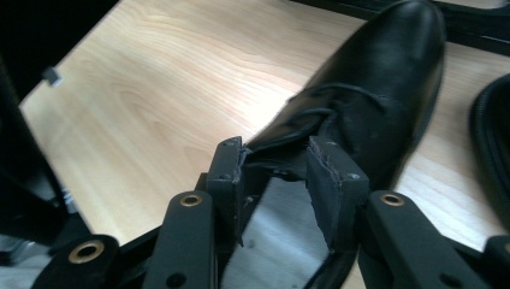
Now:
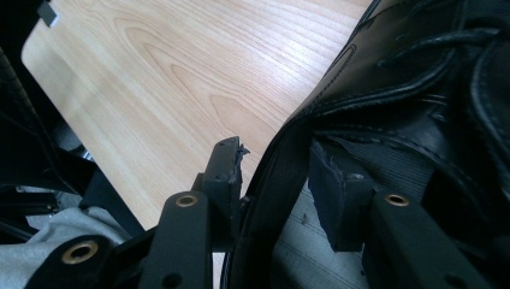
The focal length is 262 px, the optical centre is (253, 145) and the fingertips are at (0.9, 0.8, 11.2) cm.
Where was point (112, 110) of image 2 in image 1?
[98, 157]
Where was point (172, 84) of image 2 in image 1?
[154, 137]
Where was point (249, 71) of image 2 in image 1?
[218, 129]
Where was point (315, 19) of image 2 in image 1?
[269, 93]
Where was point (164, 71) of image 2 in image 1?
[148, 127]
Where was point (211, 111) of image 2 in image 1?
[184, 160]
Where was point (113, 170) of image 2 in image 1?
[92, 210]
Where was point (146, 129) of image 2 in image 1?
[127, 174]
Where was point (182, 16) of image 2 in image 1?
[167, 85]
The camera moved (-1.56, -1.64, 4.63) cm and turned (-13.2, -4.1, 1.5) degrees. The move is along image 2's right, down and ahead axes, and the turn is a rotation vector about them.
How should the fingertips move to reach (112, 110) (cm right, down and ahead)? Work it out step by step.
Same point in image 1: (98, 157)
Lens distortion: small
With the camera's turn undone = (98, 157) rotated by (13.2, 4.1, -1.5) degrees = (120, 101)
Parallax in y = 101 - 110 = -9 px, too small to triangulate
Depth ~ 27.3 cm
Right of the camera = (x - centre x) * depth / focal length = (112 - 253) * 27.3 / 262 = -14.7 cm
Down from the camera = (y - centre y) * depth / focal length = (110 - 145) * 27.3 / 262 = -3.6 cm
From the fingertips = (right, down, depth) - fingertips = (-14.7, -3.6, 27.3) - (0.9, 0.8, 11.2) = (-15.6, -4.4, 16.1) cm
Would the fingertips close on that exact spot? no
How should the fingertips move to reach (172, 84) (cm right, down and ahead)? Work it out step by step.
Same point in image 1: (154, 137)
Lens distortion: small
With the camera's turn undone = (154, 137) rotated by (13.2, 4.1, -1.5) degrees = (171, 78)
Parallax in y = 78 - 84 = -6 px, too small to triangulate
Depth ~ 24.6 cm
Right of the camera = (x - centre x) * depth / focal length = (172 - 253) * 24.6 / 262 = -7.6 cm
Down from the camera = (y - centre y) * depth / focal length = (84 - 145) * 24.6 / 262 = -5.7 cm
From the fingertips = (right, down, depth) - fingertips = (-7.6, -5.7, 24.6) - (0.9, 0.8, 11.2) = (-8.5, -6.5, 13.4) cm
Would the fingertips close on that exact spot? no
